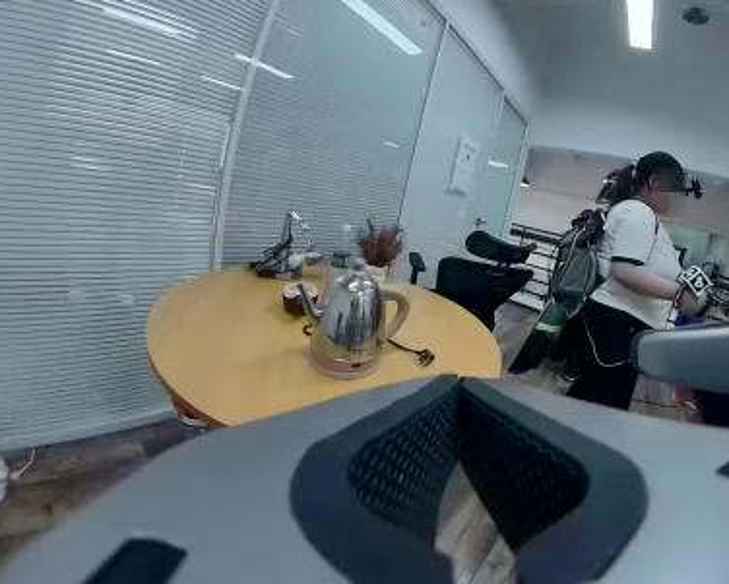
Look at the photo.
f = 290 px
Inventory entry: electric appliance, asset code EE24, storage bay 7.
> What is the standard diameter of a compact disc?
A standard compact disc is 120 millimetres in diameter.
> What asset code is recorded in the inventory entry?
EE24
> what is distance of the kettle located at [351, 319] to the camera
In camera coordinates, the kettle located at [351, 319] has a depth of 0.61 m.
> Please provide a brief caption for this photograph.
Round office table with household items
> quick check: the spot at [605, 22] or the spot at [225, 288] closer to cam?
Comparing the spot at [605, 22] and the spot at [225, 288], the smaller distance from the camera belongs to the spot at [225, 288].
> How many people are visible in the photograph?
There is one person visible.
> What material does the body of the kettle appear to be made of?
Shiny metal
